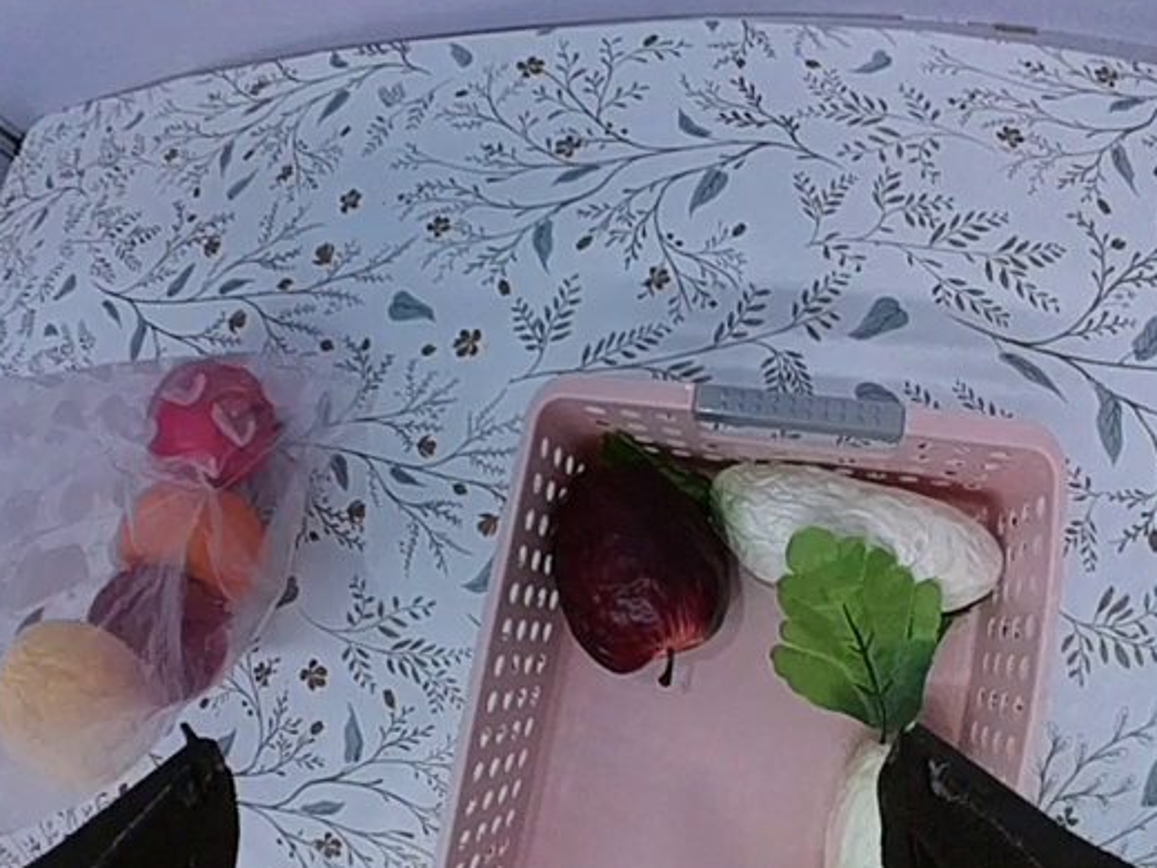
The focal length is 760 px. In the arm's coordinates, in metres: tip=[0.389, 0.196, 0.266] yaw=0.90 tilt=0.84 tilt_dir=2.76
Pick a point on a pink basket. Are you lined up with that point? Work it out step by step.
Pink basket: at (610, 795)
Where the gripper would land, going straight down: (721, 694)
Error right in the picture ≈ -0.052 m
Error up in the picture ≈ -0.047 m
Picture right, in the arm's axes = (cos(yaw), sin(yaw)) = (cos(0.90), sin(0.90)) = (0.622, 0.783)
Picture up, in the arm's axes = (-sin(yaw), cos(yaw)) = (-0.783, 0.622)
Move = error right · picture right + error up · picture up = -0.052 · (0.622, 0.783) + (-0.047) · (-0.783, 0.622) = (0.004, -0.070) m
New position = tip + move = (0.389, 0.196) + (0.004, -0.070) = (0.393, 0.126) m
Distance to move = √(0.004² + (-0.070)²) = 0.070 m
Lined up (within 0.02 m)? 0.070 ≥ 0.02, so no
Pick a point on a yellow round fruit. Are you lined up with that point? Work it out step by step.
Yellow round fruit: at (76, 699)
Where the gripper would land, going straight down: (721, 694)
Error right in the picture ≈ -0.237 m
Error up in the picture ≈ -0.009 m
Picture right, in the arm's axes = (cos(yaw), sin(yaw)) = (cos(0.90), sin(0.90)) = (0.622, 0.783)
Picture up, in the arm's axes = (-sin(yaw), cos(yaw)) = (-0.783, 0.622)
Move = error right · picture right + error up · picture up = -0.237 · (0.622, 0.783) + (-0.009) · (-0.783, 0.622) = (-0.140, -0.191) m
New position = tip + move = (0.389, 0.196) + (-0.140, -0.191) = (0.249, 0.005) m
Distance to move = √((-0.140)² + (-0.191)²) = 0.237 m
Lined up (within 0.02 m)? 0.237 ≥ 0.02, so no
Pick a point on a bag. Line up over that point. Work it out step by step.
Bag: at (56, 651)
Where the gripper would land, going straight down: (721, 694)
Error right in the picture ≈ -0.242 m
Error up in the picture ≈ 0.011 m
Picture right, in the arm's axes = (cos(yaw), sin(yaw)) = (cos(0.90), sin(0.90)) = (0.622, 0.783)
Picture up, in the arm's axes = (-sin(yaw), cos(yaw)) = (-0.783, 0.622)
Move = error right · picture right + error up · picture up = -0.242 · (0.622, 0.783) + 0.011 · (-0.783, 0.622) = (-0.159, -0.183) m
New position = tip + move = (0.389, 0.196) + (-0.159, -0.183) = (0.230, 0.013) m
Distance to move = √((-0.159)² + (-0.183)²) = 0.242 m
Lined up before moving (within 0.02 m)? 0.242 ≥ 0.02, so no
